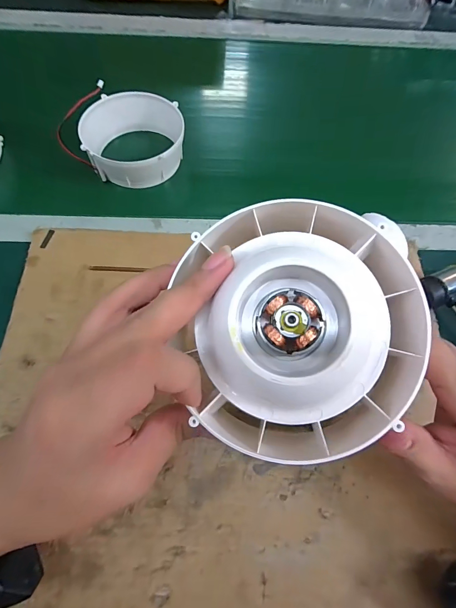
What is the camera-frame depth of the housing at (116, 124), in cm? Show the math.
Edges: (77, 135), (184, 135)
Real span parallel to the image plane ~ 13.9 cm
Apparent span = 184 - 77 = 107 px
Focal length ~ 320 px
Distance from the camera = focal length * real span / apparent span = 320 * 13.9 / 107 = 41.6 cm
